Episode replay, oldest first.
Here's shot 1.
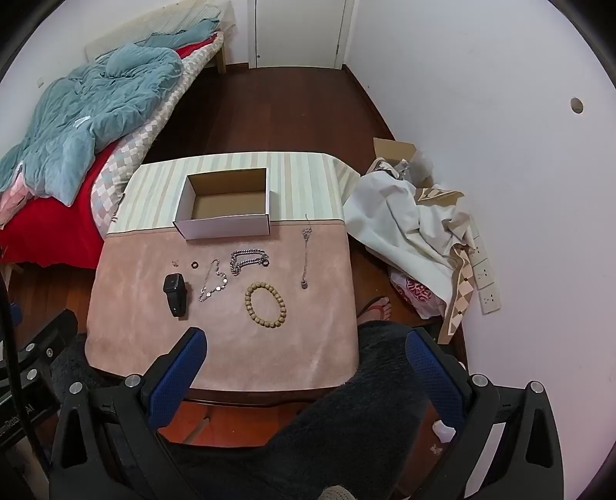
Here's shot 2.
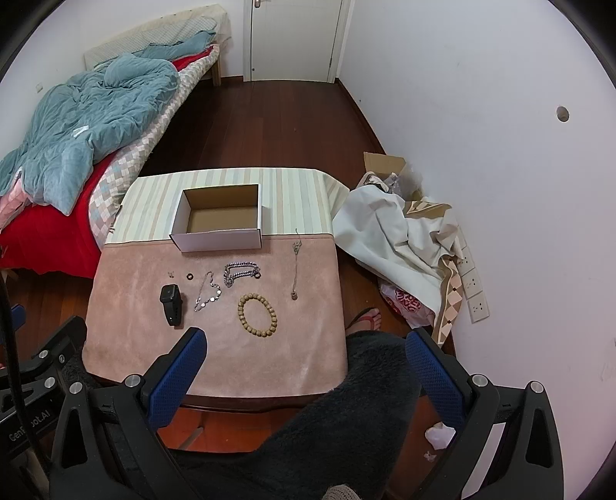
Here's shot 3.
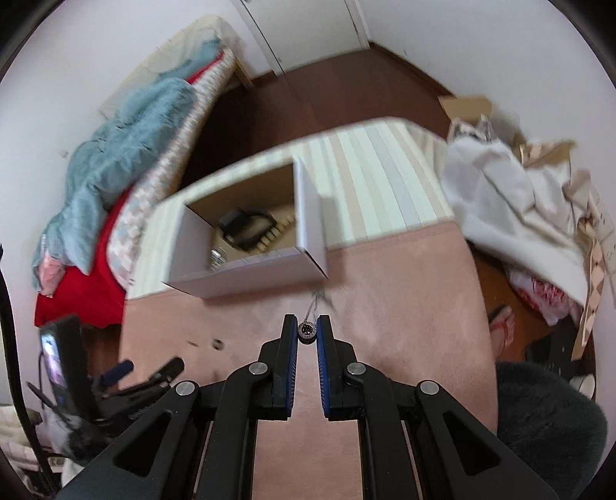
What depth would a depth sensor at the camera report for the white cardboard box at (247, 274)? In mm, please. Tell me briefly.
Estimated at 232 millimetres.

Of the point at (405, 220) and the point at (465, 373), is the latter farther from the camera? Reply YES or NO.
NO

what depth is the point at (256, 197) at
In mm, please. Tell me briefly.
Maybe 298 millimetres.

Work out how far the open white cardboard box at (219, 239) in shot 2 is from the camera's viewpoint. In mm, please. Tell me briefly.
Depth: 440 millimetres.

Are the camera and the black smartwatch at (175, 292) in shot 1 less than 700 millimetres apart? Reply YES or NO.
YES

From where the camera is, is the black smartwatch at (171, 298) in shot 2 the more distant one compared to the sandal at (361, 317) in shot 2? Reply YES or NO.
NO

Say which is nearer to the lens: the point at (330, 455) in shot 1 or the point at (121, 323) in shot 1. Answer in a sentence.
It looks like the point at (330, 455) in shot 1 is nearer.

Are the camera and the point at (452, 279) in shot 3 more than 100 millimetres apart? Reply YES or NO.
YES

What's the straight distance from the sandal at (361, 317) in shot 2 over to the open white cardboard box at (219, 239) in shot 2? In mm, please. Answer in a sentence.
It comes to 608 millimetres.

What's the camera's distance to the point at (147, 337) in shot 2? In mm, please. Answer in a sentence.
The camera is 372 millimetres from the point at (147, 337) in shot 2.

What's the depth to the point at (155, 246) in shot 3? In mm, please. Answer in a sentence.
The depth is 407 millimetres.

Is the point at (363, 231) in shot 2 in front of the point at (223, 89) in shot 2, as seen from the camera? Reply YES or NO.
YES

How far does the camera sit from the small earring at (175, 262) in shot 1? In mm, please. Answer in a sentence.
The small earring at (175, 262) in shot 1 sits about 426 millimetres away.

